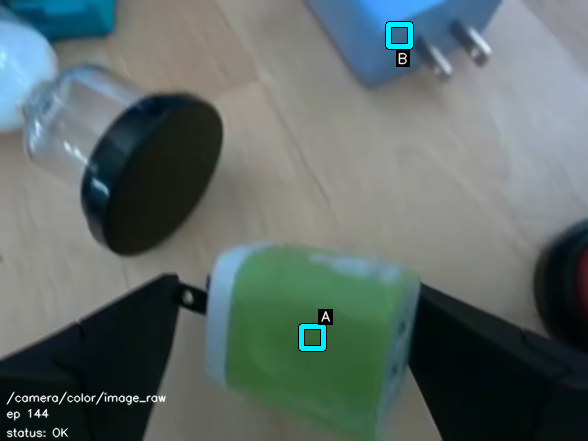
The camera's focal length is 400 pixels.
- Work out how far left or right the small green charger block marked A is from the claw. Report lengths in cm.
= right by 0.2
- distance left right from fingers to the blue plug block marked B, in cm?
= right by 3.3
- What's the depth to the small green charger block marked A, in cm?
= 7.5
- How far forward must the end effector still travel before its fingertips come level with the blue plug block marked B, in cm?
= 2.8
